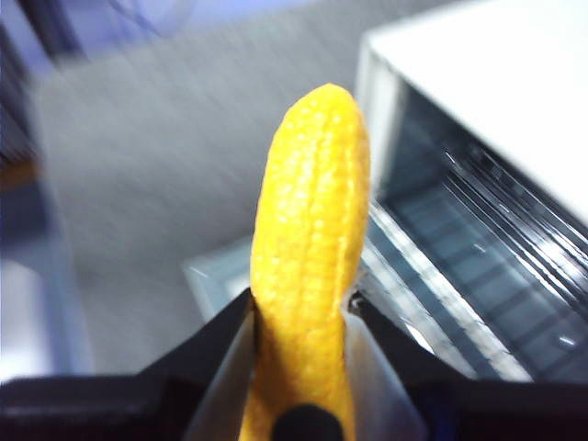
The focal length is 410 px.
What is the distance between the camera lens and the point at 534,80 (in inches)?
8.81

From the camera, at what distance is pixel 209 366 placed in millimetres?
84

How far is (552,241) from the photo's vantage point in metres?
0.372

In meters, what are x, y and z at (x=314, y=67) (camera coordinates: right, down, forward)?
(0.018, -0.202, 0.552)

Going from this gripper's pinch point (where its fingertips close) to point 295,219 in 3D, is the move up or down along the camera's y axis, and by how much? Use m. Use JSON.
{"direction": "up", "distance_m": 0.026}

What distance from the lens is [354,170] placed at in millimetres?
118

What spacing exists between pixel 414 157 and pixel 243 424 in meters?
0.301

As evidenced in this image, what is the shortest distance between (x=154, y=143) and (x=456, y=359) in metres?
0.374

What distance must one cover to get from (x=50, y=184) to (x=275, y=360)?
408mm

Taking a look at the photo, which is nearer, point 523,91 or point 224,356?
point 224,356

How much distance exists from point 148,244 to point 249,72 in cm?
27.8

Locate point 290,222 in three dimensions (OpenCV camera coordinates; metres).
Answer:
(-0.003, 0.001, 0.115)

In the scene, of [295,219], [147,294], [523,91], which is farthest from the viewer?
[147,294]

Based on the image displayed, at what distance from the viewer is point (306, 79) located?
0.536 m

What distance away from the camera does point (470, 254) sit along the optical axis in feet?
1.252

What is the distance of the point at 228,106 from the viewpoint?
50.6 centimetres

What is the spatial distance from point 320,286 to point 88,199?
1.236 ft

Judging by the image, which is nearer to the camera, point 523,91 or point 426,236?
point 523,91

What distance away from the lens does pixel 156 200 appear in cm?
42.0

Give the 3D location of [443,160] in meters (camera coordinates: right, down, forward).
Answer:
(0.137, -0.057, 0.402)

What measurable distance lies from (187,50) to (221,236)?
0.314 m

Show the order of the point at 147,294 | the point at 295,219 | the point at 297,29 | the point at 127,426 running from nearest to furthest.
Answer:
the point at 127,426
the point at 295,219
the point at 147,294
the point at 297,29

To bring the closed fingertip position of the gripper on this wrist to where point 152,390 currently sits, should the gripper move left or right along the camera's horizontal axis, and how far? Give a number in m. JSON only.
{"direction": "left", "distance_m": 0.020}

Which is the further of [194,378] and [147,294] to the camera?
[147,294]

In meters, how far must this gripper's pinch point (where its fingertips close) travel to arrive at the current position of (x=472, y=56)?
0.193

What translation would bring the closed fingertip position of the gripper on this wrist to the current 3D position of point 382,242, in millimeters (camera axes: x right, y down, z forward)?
(74, -5, 240)

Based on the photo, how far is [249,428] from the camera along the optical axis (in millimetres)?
122
